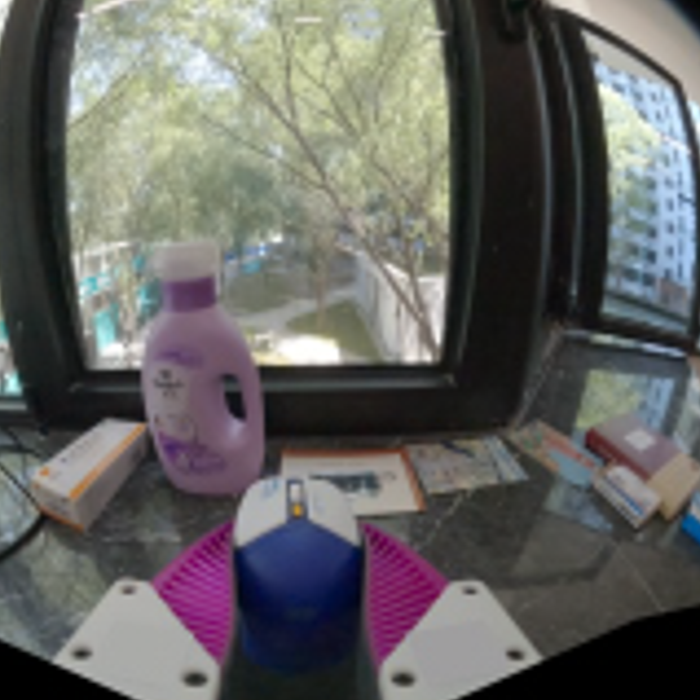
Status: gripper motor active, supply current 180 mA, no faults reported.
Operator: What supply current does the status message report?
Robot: The status message reports a supply current of 180 mA.
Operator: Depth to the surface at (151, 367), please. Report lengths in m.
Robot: 0.335 m
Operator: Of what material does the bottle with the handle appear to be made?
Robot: Translucent plastic
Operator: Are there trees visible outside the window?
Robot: Yes, trees are visible outside the window.
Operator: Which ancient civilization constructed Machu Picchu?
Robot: Machu Picchu was constructed by the Inca civilization.
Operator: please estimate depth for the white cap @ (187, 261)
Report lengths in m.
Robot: 0.314 m
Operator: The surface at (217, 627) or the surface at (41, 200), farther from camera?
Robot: The surface at (41, 200)
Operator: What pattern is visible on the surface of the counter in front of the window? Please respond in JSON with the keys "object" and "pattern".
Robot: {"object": "counter", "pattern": "marble-like veining"}
